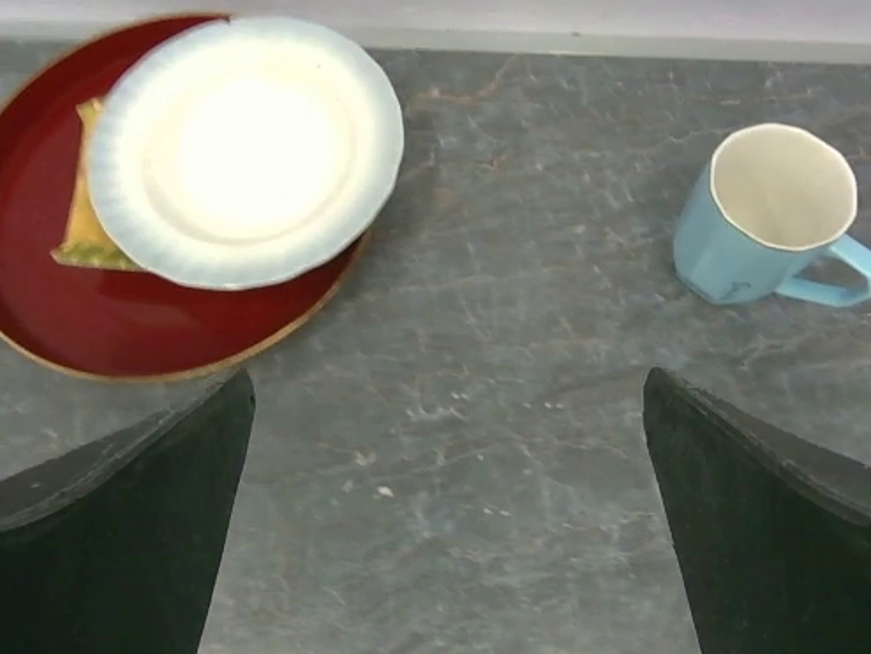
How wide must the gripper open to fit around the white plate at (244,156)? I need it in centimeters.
It measures about 21 cm.
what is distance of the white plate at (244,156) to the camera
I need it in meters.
Maybe 0.48 m.
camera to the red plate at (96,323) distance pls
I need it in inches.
Looks like 18 in.
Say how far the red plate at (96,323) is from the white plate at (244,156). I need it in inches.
About 6 in, straight-line.
